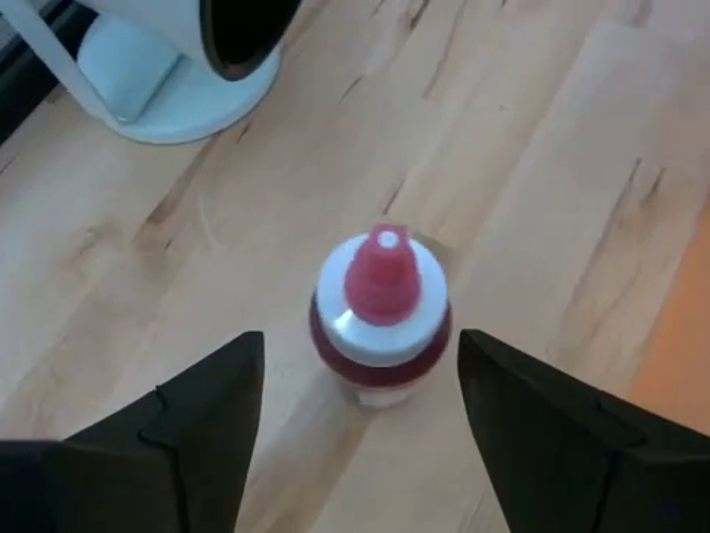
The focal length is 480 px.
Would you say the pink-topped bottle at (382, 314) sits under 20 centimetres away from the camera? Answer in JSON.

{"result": true}

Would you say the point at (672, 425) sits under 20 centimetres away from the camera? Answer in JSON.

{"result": true}

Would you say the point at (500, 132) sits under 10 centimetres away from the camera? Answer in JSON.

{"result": false}

